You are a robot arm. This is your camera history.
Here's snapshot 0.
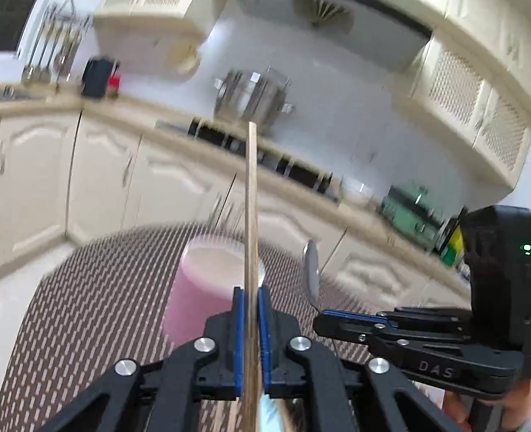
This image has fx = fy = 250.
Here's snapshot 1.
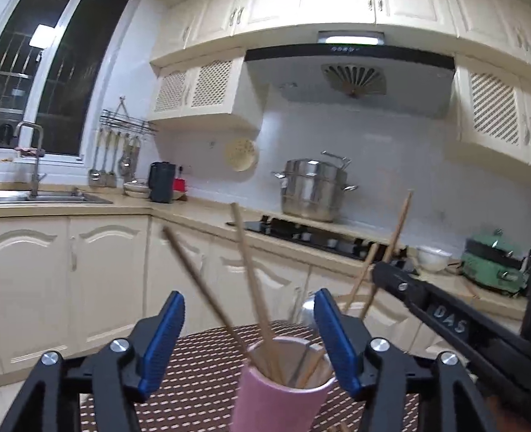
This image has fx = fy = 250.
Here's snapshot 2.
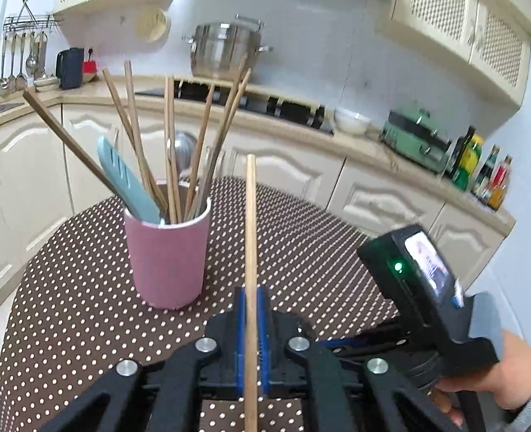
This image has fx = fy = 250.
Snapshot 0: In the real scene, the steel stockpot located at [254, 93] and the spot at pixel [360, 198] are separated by 23.1in, point to point.
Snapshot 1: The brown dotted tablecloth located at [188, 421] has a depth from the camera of 7.6in.
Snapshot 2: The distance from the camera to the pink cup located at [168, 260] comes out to 8.2in.
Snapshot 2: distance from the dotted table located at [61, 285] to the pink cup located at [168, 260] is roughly 6.3in
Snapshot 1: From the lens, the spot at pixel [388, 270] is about 6.6in away.
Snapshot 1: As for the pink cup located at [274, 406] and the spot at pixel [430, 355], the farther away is the spot at pixel [430, 355].
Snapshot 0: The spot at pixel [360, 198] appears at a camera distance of 37.2in.
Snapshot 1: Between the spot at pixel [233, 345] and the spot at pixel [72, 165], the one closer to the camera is the spot at pixel [233, 345].
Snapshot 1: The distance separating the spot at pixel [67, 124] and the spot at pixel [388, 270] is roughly 68.8in.
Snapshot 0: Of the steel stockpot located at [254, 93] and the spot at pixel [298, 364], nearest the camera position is the spot at pixel [298, 364].
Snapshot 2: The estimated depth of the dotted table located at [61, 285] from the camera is 8.6in.
